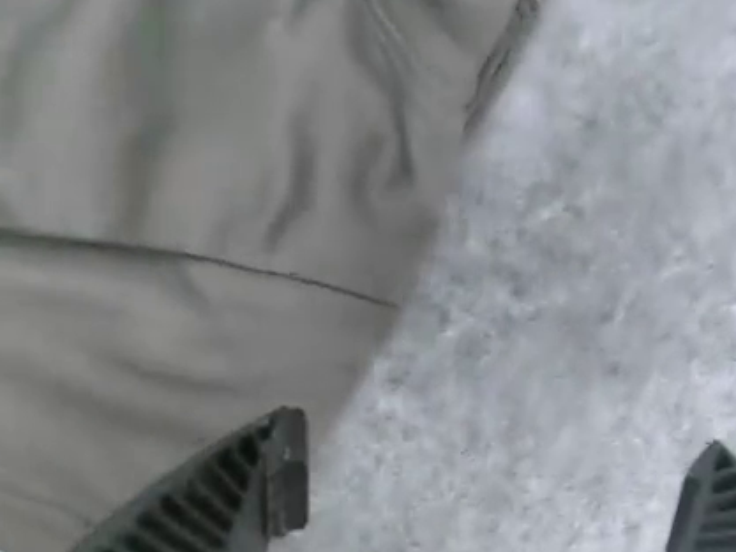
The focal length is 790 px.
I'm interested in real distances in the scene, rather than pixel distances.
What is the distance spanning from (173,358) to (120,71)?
0.218 feet

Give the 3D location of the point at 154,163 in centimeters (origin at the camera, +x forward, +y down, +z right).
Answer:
(18.3, -2.6, -4.9)

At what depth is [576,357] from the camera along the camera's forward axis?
205 mm

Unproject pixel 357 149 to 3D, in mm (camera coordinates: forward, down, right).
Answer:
(191, -30, -3)

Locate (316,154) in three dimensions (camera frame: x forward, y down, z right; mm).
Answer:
(189, -29, -12)

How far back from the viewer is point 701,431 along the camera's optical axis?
8.42 inches

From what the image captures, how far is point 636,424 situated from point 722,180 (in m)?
0.067

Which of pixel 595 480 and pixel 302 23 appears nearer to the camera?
pixel 302 23

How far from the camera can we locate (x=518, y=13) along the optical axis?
194 millimetres

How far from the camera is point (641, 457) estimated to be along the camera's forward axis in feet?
0.694

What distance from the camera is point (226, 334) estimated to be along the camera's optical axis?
0.189 m

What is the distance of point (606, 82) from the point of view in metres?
0.200

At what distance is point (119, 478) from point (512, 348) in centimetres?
10.2

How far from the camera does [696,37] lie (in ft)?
0.665

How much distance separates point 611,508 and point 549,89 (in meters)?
0.111

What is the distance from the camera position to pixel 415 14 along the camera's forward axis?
7.49 inches

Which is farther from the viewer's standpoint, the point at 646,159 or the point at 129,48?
the point at 646,159

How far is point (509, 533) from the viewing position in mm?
207

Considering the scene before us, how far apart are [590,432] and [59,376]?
0.437 ft

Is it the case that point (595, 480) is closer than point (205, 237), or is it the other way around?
point (205, 237)

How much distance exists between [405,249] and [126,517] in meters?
0.111
